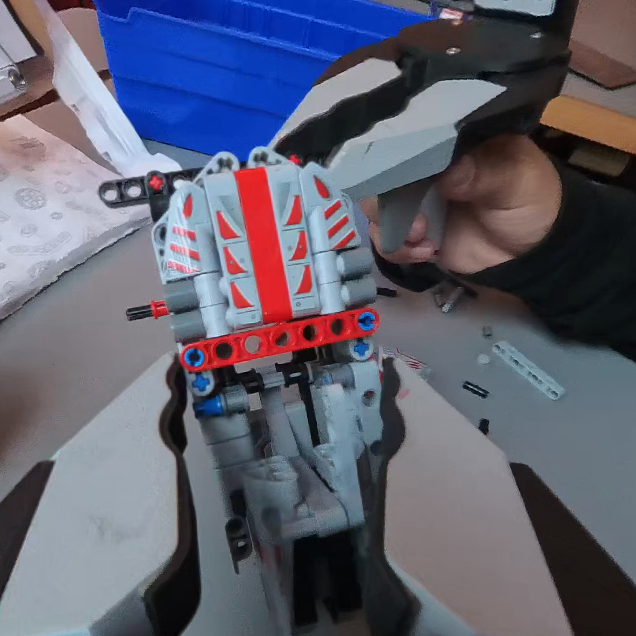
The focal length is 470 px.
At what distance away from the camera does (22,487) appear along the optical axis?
0.076 meters

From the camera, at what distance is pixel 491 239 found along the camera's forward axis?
0.991 feet

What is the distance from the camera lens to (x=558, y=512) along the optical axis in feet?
0.259

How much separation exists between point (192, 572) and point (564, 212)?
0.305 meters

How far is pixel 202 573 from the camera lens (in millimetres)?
189

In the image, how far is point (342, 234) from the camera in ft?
0.439

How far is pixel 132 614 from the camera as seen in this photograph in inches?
2.25

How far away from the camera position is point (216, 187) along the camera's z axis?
0.127m

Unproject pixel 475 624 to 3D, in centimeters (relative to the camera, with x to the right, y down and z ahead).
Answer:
(2.1, 4.2, 5.9)

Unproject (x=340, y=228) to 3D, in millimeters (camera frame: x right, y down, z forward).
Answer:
(5, -23, 134)

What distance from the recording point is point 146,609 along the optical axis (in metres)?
0.059

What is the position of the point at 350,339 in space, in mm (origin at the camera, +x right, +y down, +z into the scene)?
(9, 7, 134)

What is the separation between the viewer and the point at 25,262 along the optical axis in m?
0.292
